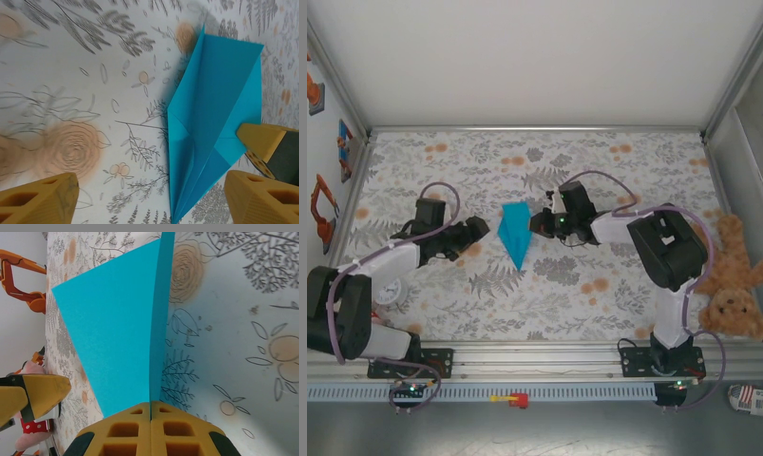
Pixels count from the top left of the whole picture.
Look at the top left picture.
The straight-line distance between the gripper tips and the plane @ (215, 107) is 103 millimetres.
